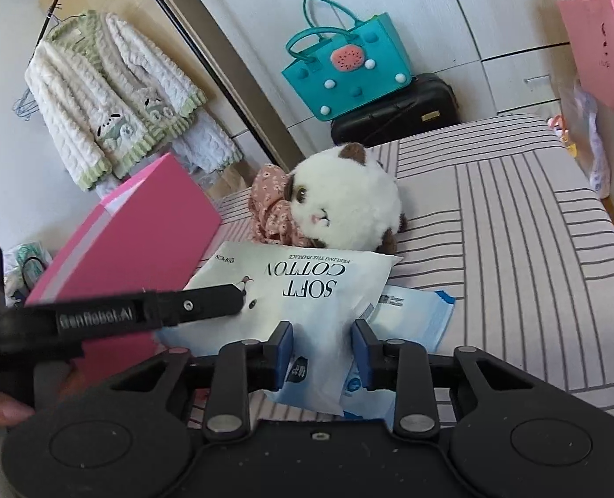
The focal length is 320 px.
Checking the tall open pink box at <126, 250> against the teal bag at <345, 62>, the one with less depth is the tall open pink box.
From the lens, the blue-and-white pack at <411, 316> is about 161 millimeters away.
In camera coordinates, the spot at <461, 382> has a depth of 73 millimeters.
